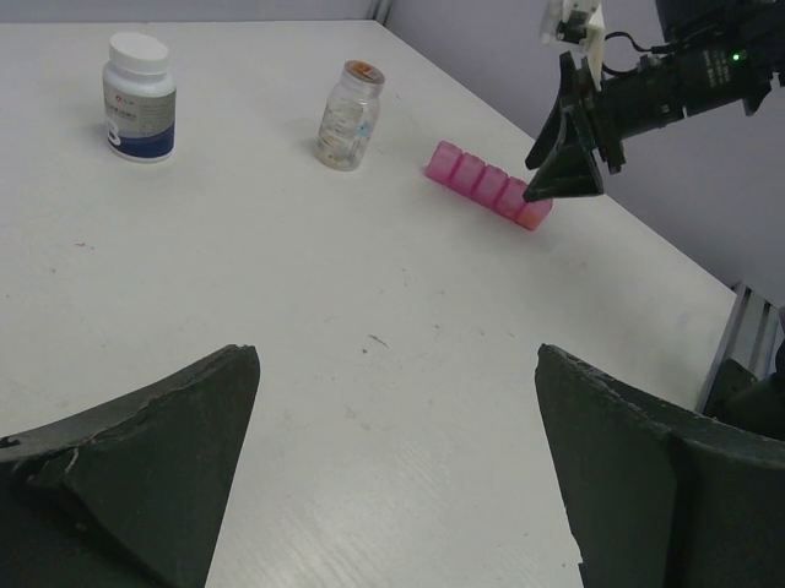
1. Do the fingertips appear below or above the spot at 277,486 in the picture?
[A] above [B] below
A
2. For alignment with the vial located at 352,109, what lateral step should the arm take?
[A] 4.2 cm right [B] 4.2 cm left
B
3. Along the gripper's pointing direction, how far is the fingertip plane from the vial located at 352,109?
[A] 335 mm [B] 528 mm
A
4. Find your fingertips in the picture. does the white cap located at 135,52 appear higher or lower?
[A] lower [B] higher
B
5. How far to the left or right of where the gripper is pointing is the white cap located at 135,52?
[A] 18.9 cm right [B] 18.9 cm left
B
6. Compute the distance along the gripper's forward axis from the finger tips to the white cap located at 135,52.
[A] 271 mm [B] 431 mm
A
